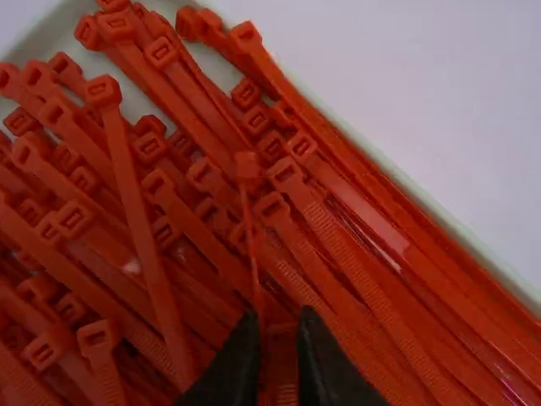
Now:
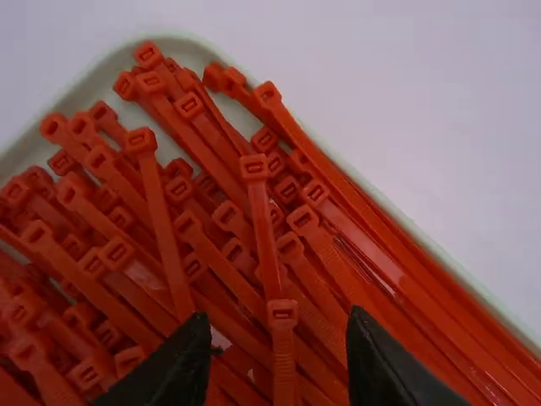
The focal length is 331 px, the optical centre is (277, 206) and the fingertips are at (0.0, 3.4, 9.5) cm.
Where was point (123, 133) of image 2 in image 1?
[83, 83]
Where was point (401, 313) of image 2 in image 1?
[400, 284]
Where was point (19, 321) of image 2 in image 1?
out of view
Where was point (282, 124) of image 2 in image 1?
[263, 70]
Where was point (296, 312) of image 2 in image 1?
[281, 280]
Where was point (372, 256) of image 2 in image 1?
[367, 219]
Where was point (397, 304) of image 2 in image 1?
[397, 274]
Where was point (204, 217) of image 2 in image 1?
[177, 177]
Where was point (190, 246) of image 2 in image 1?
[161, 209]
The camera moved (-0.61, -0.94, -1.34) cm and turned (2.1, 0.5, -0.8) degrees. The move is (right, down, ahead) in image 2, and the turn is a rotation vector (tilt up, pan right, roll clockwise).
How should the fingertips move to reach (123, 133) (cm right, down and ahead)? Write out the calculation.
Same point in image 1: (83, 83)
Lens distortion: small
With the camera's turn undone = (83, 83) rotated by (-2.1, -0.5, 0.8) degrees = (83, 93)
Parallax in x = 83 - 123 = -40 px
Pixels from centre = 83 - 277 = -194 px
Depth = (focal length * move right - pixels from centre * move ahead) / parallax = (331 * (-0.61) - (-194) * (-1.34)) / (-40) = (-201.91 - 259.96) / (-40) = -461.87 / (-40) = 11.5 cm
Right of the camera = (x - centre x) * depth / focal length = (123 - 277) * 11.5 / 331 = -5.4 cm
Down from the camera = (y - centre y) * depth / focal length = (133 - 206) * 11.5 / 331 = -2.5 cm
Offset = (right, down, depth) - fingertips = (-5.4, -2.5, 11.5) - (0.0, 3.4, 9.5) = (-5.4, -5.9, 2.0) cm
Between the fingers? no
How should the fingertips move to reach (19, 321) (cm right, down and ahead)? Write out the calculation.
Same point in image 1: out of view, so can't triangulate
Depth ≈ 9.9 cm
Right of the camera = (x - centre x) * depth / focal length = (19 - 277) * 9.9 / 331 = -7.7 cm
Down from the camera = (y - centre y) * depth / focal length = (321 - 206) * 9.9 / 331 = 3.4 cm
Offset = (right, down, depth) - fingertips = (-7.7, 3.4, 9.9) - (0.0, 3.4, 9.5) = (-7.7, 0.0, 0.4) cm
Between the fingers? no
